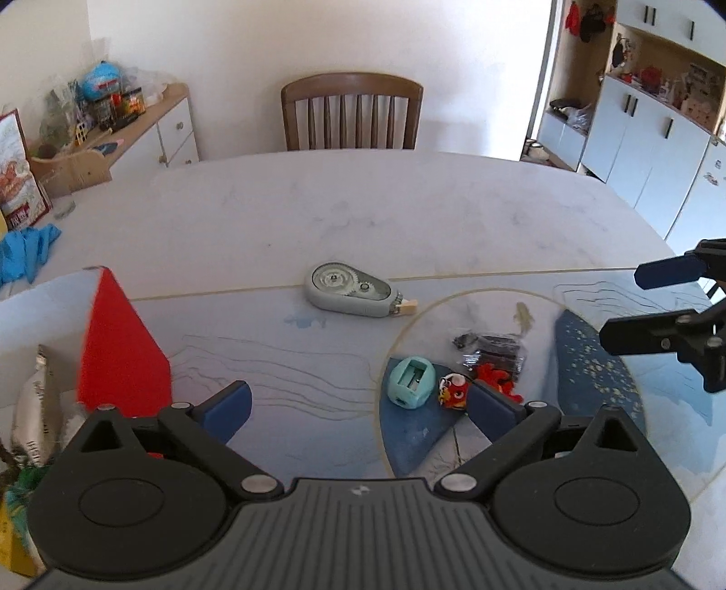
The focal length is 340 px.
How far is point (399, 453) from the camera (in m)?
0.203
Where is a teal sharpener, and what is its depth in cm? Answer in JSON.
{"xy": [409, 381], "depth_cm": 21.9}
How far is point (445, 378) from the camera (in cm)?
23.7
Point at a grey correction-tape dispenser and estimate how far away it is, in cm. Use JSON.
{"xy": [352, 291], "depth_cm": 27.9}
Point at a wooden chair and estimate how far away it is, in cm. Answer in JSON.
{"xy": [352, 116], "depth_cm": 99.1}
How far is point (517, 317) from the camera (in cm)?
28.3
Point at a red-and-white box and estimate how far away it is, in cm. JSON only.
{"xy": [120, 345], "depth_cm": 15.6}
